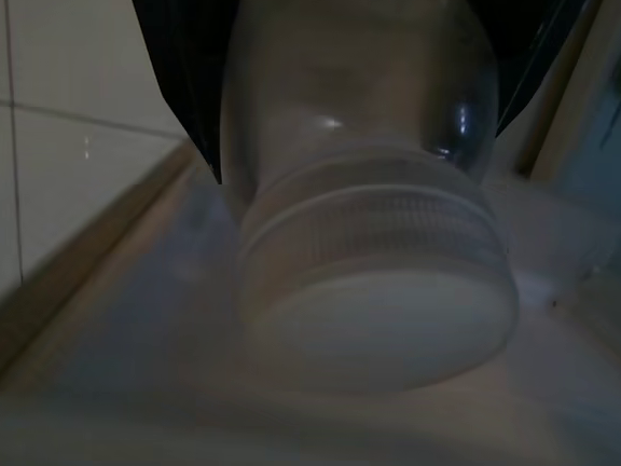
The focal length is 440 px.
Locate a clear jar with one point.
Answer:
(370, 224)

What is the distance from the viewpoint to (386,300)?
6.0 centimetres

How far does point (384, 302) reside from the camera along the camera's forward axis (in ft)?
0.197

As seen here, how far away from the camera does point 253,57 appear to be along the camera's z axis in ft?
0.232

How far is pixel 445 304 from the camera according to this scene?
2.42 inches

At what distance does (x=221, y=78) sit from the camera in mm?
75

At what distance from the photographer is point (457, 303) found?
0.062 meters

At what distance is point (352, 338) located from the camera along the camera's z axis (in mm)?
65
